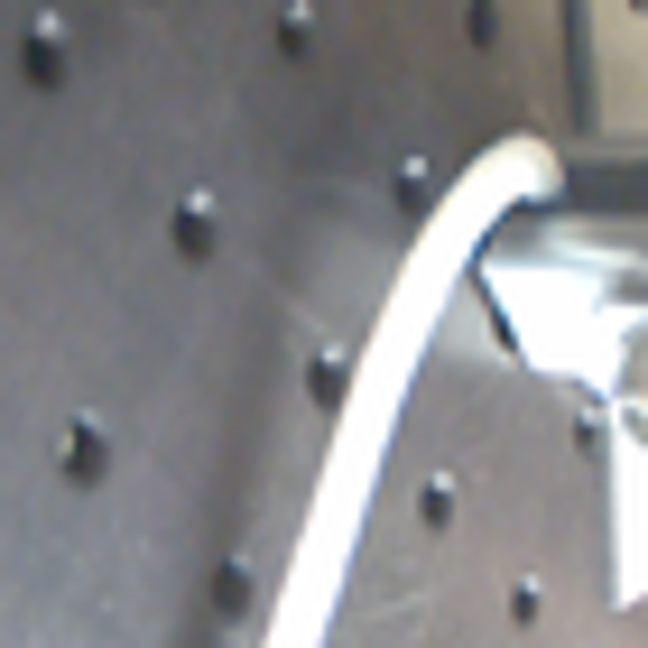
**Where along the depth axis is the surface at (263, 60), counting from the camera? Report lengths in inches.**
4.9 in.

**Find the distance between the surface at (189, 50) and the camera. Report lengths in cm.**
11.8 cm.

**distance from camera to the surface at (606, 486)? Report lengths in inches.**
6.5 in.

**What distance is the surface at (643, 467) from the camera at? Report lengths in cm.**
16.6 cm.

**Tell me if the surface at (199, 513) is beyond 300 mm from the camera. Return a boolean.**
False

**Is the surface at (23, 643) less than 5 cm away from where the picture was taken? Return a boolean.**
False

